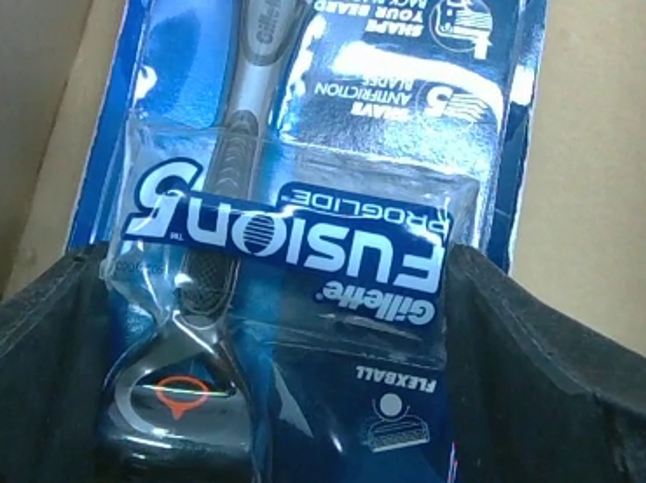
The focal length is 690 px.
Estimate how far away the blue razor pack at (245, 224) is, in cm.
14.5
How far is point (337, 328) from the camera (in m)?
0.128
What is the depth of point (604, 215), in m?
0.185
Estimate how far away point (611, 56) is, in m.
0.195
